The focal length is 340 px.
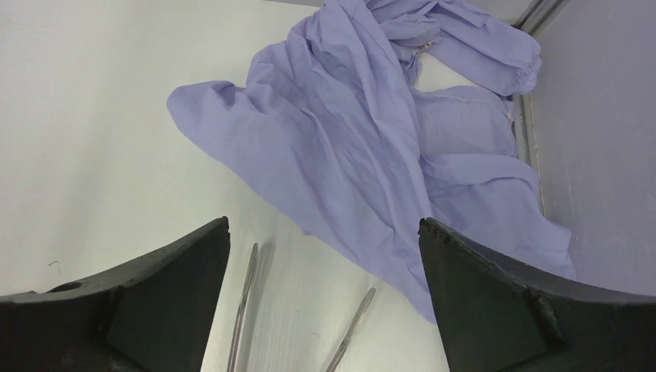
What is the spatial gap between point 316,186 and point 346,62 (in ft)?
0.471

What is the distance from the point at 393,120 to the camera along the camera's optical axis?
0.340 metres

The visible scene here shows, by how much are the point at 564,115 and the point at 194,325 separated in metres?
0.502

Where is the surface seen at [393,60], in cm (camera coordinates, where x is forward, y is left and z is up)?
(35.8, -7.2, 13.5)

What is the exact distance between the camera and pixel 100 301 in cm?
6.4

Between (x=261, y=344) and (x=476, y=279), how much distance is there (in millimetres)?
310

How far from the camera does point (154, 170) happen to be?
15.63 inches

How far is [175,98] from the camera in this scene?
1.161 ft

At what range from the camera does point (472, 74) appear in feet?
1.525

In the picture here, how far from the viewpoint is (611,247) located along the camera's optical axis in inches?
13.79

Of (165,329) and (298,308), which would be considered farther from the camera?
(298,308)

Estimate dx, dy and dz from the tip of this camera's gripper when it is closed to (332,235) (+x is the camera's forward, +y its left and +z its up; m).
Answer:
(0.197, -0.008, -0.033)

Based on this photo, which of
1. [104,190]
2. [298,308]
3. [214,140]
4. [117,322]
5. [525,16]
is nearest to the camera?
[117,322]

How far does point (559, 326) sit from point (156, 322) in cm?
9.0

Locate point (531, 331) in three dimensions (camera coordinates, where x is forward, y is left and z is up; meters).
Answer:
(0.069, -0.042, -0.030)

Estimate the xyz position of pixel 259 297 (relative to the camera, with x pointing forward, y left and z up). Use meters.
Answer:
(0.362, 0.072, -0.120)

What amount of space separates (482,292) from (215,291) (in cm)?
9.5

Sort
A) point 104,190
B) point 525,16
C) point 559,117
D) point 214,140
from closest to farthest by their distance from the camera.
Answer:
1. point 214,140
2. point 104,190
3. point 559,117
4. point 525,16

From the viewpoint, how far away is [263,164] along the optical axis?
33.2 centimetres

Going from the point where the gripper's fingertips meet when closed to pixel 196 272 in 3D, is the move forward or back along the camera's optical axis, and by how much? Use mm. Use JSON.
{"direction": "back", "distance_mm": 40}

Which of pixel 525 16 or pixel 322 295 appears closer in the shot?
pixel 322 295

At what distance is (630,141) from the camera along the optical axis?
13.49 inches

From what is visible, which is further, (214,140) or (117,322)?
(214,140)

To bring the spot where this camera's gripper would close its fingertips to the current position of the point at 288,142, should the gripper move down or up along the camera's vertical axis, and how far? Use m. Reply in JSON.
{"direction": "up", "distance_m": 0.060}

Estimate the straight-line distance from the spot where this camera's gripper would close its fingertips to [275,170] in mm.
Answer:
190

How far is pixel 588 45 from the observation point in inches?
15.99

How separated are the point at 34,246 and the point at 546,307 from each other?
0.471 meters
